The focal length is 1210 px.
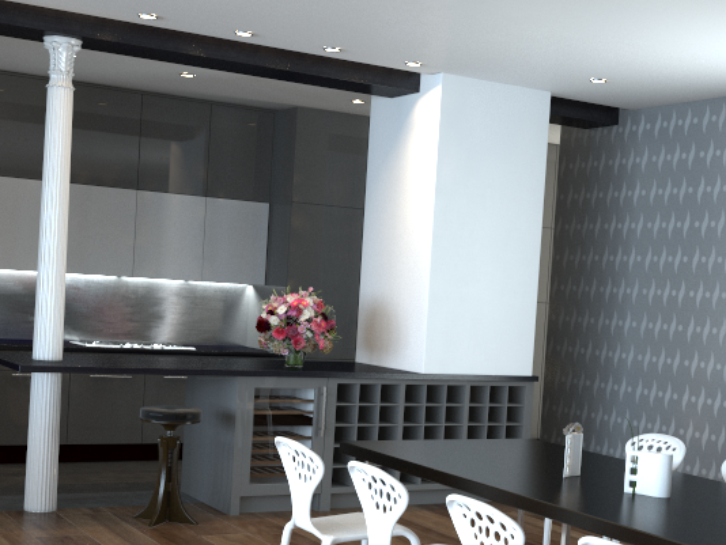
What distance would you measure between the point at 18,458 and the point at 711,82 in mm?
5743

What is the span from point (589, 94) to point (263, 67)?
240 cm

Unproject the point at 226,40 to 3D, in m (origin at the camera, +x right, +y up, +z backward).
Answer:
(-0.87, 1.47, -7.85)

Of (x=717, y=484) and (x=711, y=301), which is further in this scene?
(x=711, y=301)

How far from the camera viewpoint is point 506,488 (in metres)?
4.78

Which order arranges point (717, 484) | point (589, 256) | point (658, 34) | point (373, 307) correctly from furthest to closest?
point (589, 256)
point (373, 307)
point (658, 34)
point (717, 484)

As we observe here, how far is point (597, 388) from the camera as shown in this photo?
9.42 metres

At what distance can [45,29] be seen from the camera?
24.0ft

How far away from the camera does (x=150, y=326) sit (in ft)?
34.5

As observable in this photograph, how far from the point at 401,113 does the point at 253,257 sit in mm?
2410

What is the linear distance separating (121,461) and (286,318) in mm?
2488

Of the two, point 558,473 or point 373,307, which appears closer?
point 558,473

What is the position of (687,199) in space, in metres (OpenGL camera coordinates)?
(2.35, 0.53, -8.69)

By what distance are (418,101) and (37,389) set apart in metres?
3.25

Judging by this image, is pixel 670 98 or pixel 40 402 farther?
pixel 670 98

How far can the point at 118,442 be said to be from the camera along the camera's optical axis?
9.58 metres

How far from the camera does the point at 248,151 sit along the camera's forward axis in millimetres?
10521

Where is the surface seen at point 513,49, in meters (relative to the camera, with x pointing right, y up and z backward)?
(0.91, 1.35, -7.37)

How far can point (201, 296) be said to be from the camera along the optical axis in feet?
35.2

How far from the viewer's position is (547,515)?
4.49 meters

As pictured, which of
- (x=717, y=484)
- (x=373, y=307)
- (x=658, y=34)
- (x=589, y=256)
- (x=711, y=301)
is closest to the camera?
(x=717, y=484)

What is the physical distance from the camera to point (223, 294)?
10.8 m

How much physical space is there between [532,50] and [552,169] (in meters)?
4.30
